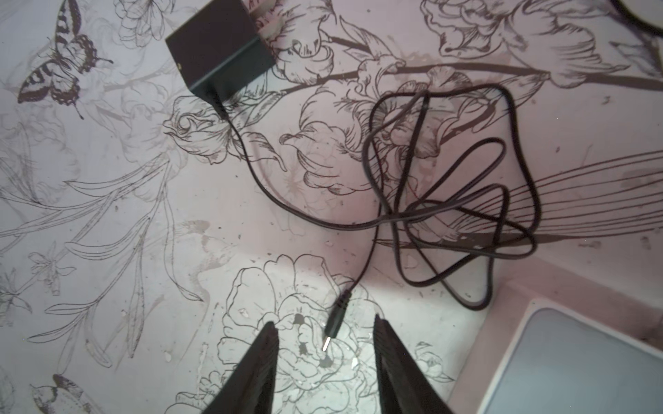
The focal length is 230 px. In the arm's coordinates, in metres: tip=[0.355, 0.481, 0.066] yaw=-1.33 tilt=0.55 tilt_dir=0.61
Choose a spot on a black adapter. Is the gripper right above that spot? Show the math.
Black adapter: pixel (218, 50)
Spot straight below the gripper: (339, 295)
Error right in the image ≈ -0.061 m
Error up in the image ≈ 0.128 m
Image right, in the arm's axes = (cos(yaw), sin(yaw)) = (cos(-1.33), sin(-1.33)) = (0.238, -0.971)
Image up, in the arm's axes = (-sin(yaw), cos(yaw)) = (0.971, 0.238)
Move = error right * image right + error up * image up = -0.061 * (0.238, -0.971) + 0.128 * (0.971, 0.238) = (0.110, 0.090) m
Goal = tip + move = (0.355, 0.481) + (0.110, 0.090) = (0.465, 0.571) m
Length of the move = sqrt(0.110^2 + 0.090^2) = 0.142 m
Lined up (within 0.02 m)? 0.142 >= 0.02, so no
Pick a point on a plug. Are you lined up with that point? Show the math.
Plug: pixel (336, 317)
Spot straight below the gripper: (339, 295)
Error right in the image ≈ -0.002 m
Error up in the image ≈ -0.011 m
Image right, in the arm's axes = (cos(yaw), sin(yaw)) = (cos(-1.33), sin(-1.33)) = (0.238, -0.971)
Image up, in the arm's axes = (-sin(yaw), cos(yaw)) = (0.971, 0.238)
Move = error right * image right + error up * image up = -0.002 * (0.238, -0.971) + (-0.011) * (0.971, 0.238) = (-0.011, -0.001) m
Goal = tip + move = (0.355, 0.481) + (-0.011, -0.001) = (0.344, 0.480) m
Length of the move = sqrt((-0.011)^2 + (-0.001)^2) = 0.011 m
Lined up (within 0.02 m)? 0.011 < 0.02, so yes
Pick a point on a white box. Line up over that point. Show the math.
White box: pixel (574, 358)
Spot straight below the gripper: (339, 295)
Error right in the image ≈ 0.105 m
Error up in the image ≈ -0.012 m
Image right, in the arm's axes = (cos(yaw), sin(yaw)) = (cos(-1.33), sin(-1.33)) = (0.238, -0.971)
Image up, in the arm's axes = (-sin(yaw), cos(yaw)) = (0.971, 0.238)
Move = error right * image right + error up * image up = 0.105 * (0.238, -0.971) + (-0.012) * (0.971, 0.238) = (0.013, -0.105) m
Goal = tip + move = (0.355, 0.481) + (0.013, -0.105) = (0.368, 0.376) m
Length of the move = sqrt(0.013^2 + (-0.105)^2) = 0.106 m
Lined up already (within 0.02 m)? 0.106 >= 0.02, so no
